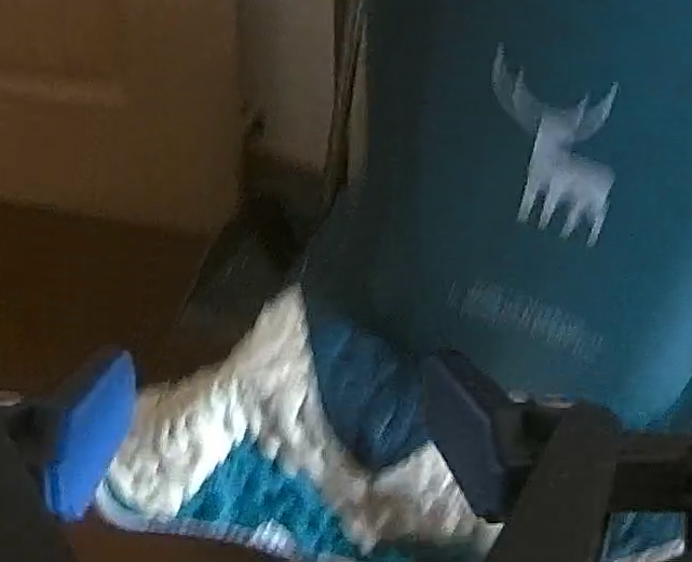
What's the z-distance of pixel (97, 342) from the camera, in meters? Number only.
0.913

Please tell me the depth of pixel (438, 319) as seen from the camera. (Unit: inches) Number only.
15.6

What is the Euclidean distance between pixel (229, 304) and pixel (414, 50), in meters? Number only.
0.680

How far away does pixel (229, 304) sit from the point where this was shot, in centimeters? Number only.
94.4

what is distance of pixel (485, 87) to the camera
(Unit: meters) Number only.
0.286

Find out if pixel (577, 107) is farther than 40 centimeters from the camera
no

